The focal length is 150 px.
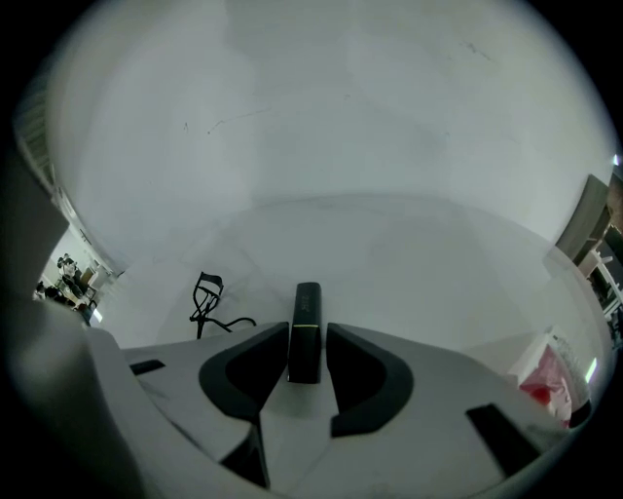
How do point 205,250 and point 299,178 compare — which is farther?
point 299,178

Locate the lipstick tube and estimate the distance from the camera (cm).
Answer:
(306, 331), 9.7 cm

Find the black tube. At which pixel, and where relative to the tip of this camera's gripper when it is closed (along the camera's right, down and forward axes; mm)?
(306,304), offset (3, -8, 6)

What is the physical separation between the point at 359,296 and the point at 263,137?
11.23 inches

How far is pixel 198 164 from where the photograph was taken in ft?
0.805

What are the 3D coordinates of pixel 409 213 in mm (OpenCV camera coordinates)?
(154, -55, 202)

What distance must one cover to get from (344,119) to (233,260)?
272mm

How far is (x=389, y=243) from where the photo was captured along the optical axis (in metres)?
0.165

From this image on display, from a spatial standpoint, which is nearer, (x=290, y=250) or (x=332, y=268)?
(x=332, y=268)

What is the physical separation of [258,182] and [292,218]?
11.9 centimetres

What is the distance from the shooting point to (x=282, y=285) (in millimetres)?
145

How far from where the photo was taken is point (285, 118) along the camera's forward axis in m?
0.193

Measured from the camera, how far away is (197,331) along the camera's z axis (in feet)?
0.376

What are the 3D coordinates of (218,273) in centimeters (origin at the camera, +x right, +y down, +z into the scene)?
(-11.8, 3.1, 16.8)

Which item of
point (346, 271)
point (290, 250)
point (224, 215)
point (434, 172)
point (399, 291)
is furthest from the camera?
point (224, 215)

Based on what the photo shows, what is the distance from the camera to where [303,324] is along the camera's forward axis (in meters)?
0.100

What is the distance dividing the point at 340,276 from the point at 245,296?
0.325 feet

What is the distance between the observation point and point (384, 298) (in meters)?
0.119

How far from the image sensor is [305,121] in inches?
7.67
